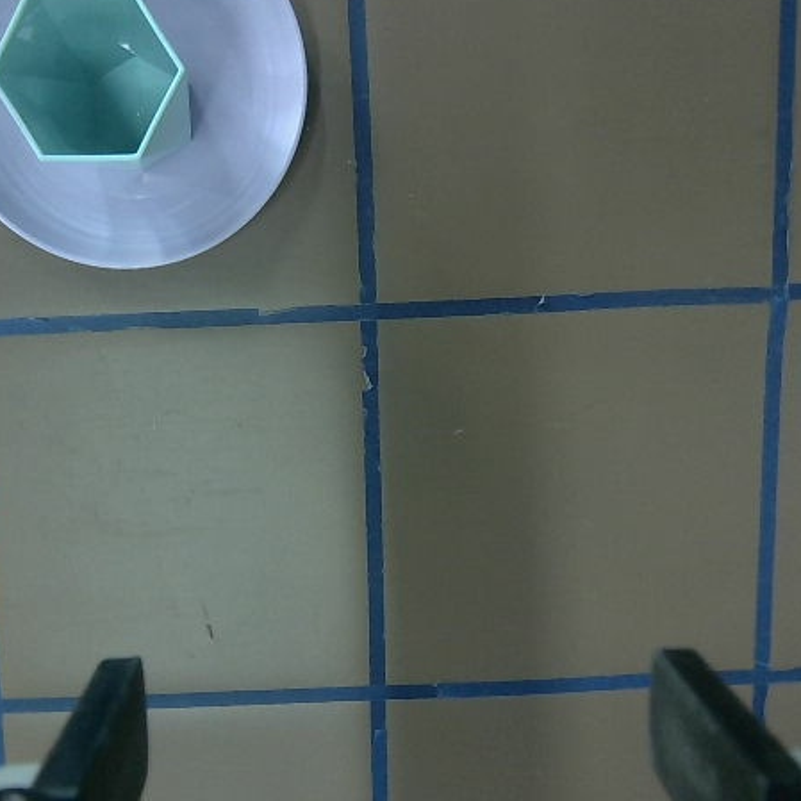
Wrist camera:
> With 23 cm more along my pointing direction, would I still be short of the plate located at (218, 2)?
Yes
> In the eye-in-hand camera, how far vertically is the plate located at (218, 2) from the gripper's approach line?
Up: 22.9 cm
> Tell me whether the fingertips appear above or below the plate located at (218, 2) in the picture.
Below
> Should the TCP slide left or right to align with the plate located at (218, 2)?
Left
